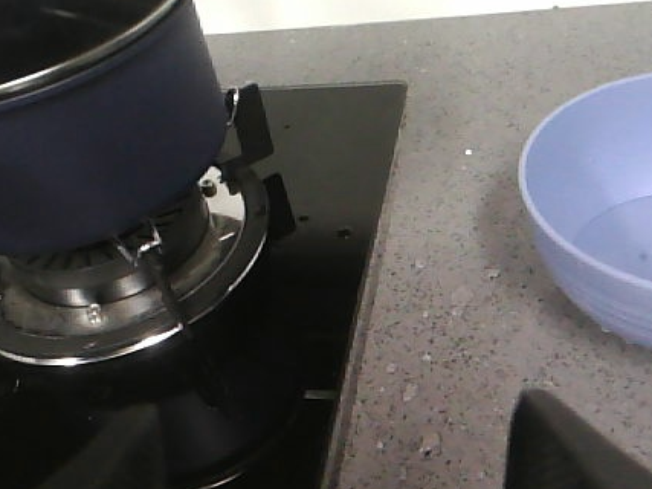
What is the Euclidean distance between the spot at pixel (393, 427) and the spot at pixel (426, 255)?
(A) 3 inches
(B) 4 inches
(B)

What is the Euclidean distance between the spot at pixel (553, 303) and the spot at pixel (16, 236)?
(A) 15 inches
(B) 10 inches
(B)

What is the Euclidean distance between the spot at pixel (416, 233) and the spot at pixel (620, 43)?
(A) 18 inches
(B) 9 inches
(B)

